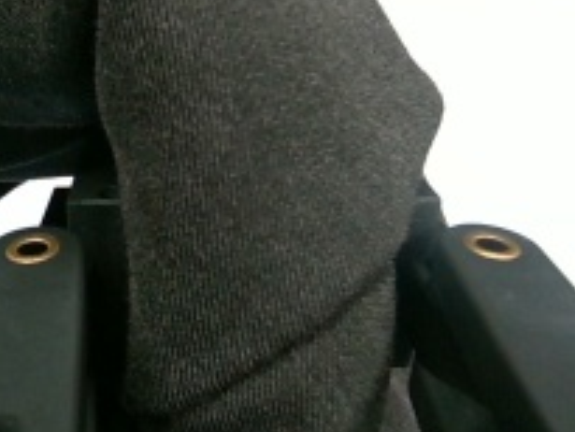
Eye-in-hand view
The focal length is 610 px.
> From where this photo was taken, how far away is the surface at x=441, y=419 in mm?
80
> Determine whether the surface at x=178, y=234 is positioned at a distance of less than 30 millimetres from the camera.
no
> What's the camera depth reading for the surface at x=217, y=295 in mm?
73
> Find the depth of the surface at x=354, y=374. Give it in mm.
79
> So how far away from us is the surface at x=559, y=32 in this picture in mm?
500
> Say whether the surface at x=315, y=256 is located less than 200 millimetres from the camera that shot this.
yes
> How far from the camera would you say the surface at x=523, y=96 is in mm?
455
